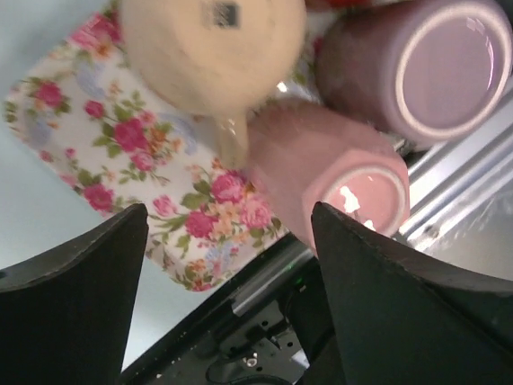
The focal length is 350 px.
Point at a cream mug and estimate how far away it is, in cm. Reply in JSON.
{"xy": [215, 21], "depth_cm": 15.8}
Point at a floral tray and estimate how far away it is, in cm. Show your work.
Location: (121, 147)
Edges: (54, 49), (226, 278)
Size in pixels = √((226 - 54)² + (278 - 49)²) = 286 px
Real size ≈ 21.3 cm
Distance from the camera = focal length × real size / size in pixels = 350 × 21.3 / 286 = 26.1 cm
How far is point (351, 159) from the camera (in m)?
0.170
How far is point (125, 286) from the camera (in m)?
0.119
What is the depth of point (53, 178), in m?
0.262
